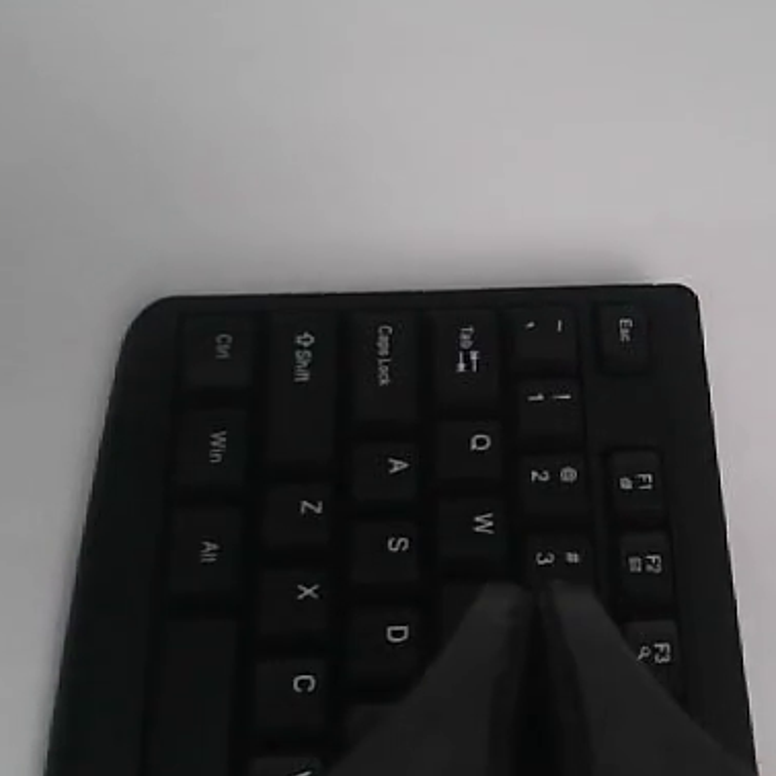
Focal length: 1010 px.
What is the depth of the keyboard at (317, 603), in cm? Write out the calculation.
Actual size: about 14.2 cm
Endpoints: (66, 635), (726, 553)
Size in pixels = sqrt((726 - 66)^2 + (635 - 553)^2) = 665 px
Distance from the camera = focal length * actual size / size in pixels = 1010 * 14.2 / 665 = 21.6 cm
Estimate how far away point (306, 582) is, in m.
0.214
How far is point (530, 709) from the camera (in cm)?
9.9
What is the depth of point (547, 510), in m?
0.221
